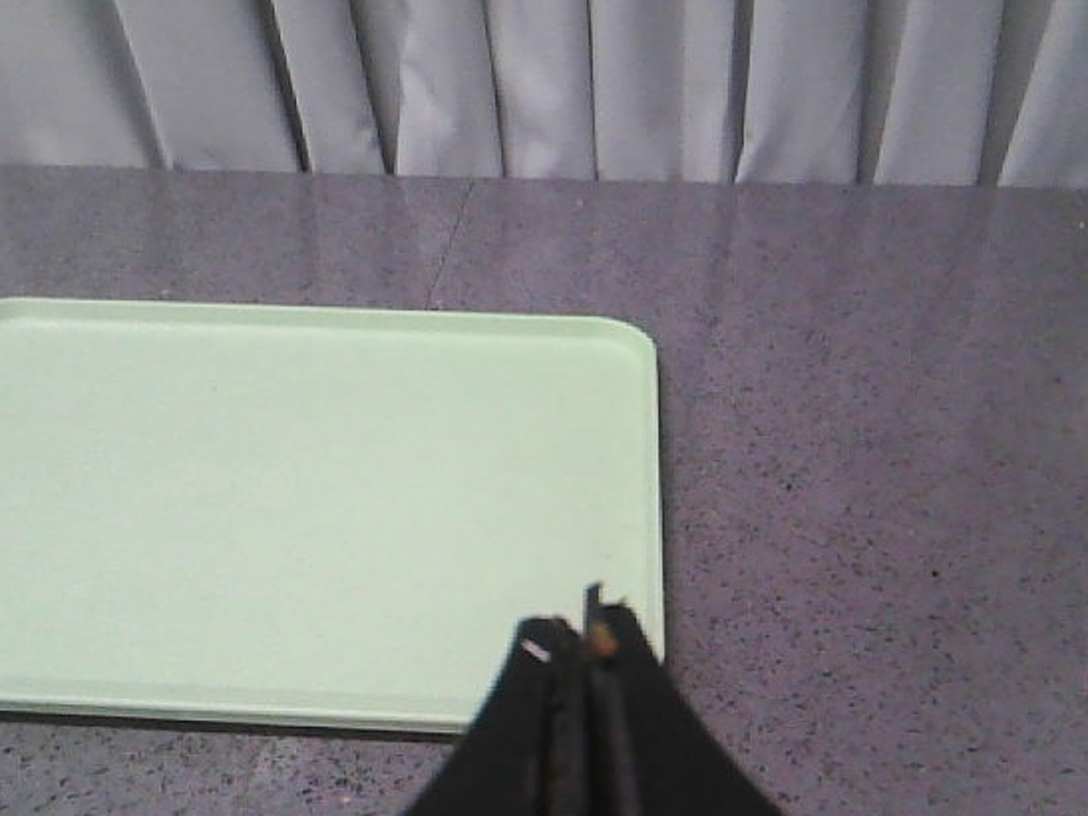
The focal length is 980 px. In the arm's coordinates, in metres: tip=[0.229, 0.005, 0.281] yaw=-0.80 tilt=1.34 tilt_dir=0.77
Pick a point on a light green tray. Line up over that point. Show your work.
Light green tray: pixel (229, 484)
Spot straight below the gripper: below the image
Offset right in the image: about -0.152 m
Offset up in the image: about 0.254 m
Image right, in the arm's axes = (cos(yaw), sin(yaw)) = (cos(-0.80), sin(-0.80)) = (0.697, -0.717)
Image up, in the arm's axes = (-sin(yaw), cos(yaw)) = (0.717, 0.697)
Move = offset right * image right + offset up * image up = -0.152 * (0.697, -0.717) + 0.254 * (0.717, 0.697) = (0.076, 0.286) m
Goal = tip + move = (0.229, 0.005) + (0.076, 0.286) = (0.305, 0.291) m
Length of the move = sqrt(0.076^2 + 0.286^2) = 0.296 m
Already lined up (within 0.02 m)? 0.296 >= 0.02, so no
